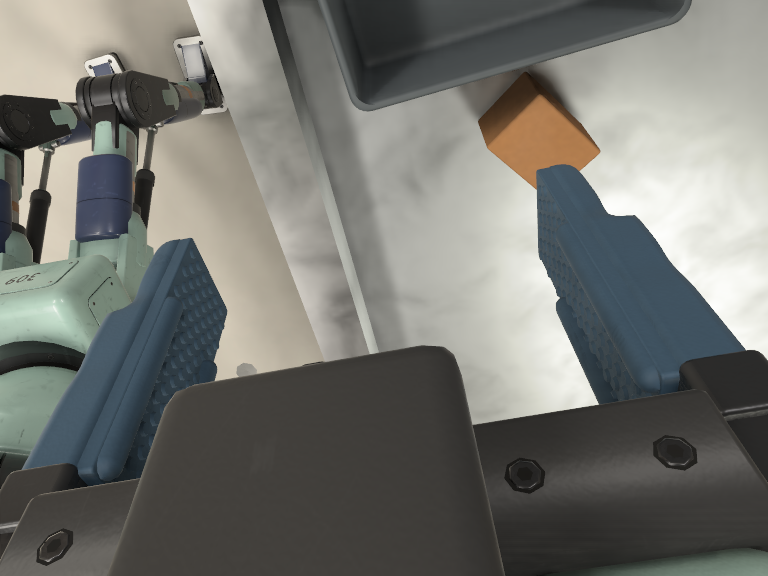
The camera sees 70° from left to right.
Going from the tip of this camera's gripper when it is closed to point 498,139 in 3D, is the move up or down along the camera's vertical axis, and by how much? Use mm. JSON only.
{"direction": "up", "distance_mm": 81}

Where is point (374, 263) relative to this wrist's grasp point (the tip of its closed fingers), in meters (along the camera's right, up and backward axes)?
(-0.004, 0.008, -0.303)

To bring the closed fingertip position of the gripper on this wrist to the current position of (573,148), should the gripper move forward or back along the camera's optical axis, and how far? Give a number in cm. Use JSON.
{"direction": "forward", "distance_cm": 19.2}

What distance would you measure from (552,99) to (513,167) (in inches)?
1.97

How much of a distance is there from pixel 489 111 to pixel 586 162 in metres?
0.073

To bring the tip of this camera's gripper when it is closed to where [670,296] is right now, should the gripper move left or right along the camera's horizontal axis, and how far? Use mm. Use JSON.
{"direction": "right", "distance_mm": 55}

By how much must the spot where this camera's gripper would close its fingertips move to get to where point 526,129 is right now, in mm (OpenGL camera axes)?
(93, 86, -184)

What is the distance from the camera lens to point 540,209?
14.6cm

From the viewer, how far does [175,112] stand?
3.069 ft

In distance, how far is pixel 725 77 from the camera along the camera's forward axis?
1.203 feet

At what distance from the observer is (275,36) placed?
0.316 metres

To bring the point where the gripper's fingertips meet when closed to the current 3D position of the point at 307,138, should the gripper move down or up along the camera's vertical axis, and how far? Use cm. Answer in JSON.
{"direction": "up", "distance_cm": 8.5}

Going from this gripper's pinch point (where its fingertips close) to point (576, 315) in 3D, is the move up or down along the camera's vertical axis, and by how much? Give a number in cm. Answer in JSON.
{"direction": "down", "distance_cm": 1.9}

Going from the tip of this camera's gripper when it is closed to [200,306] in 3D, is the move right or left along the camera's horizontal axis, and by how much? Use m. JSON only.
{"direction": "left", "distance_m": 0.046}

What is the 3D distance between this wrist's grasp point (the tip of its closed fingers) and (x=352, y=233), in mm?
287

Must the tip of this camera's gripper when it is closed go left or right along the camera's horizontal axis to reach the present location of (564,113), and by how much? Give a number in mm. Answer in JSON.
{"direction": "right", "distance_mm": 118}

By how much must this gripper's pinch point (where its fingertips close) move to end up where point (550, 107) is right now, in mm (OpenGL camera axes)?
(105, 97, -175)

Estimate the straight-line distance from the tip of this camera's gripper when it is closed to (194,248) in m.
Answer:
0.049

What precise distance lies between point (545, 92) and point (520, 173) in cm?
5.3

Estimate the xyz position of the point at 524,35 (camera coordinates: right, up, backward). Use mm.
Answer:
(81, 146, -318)
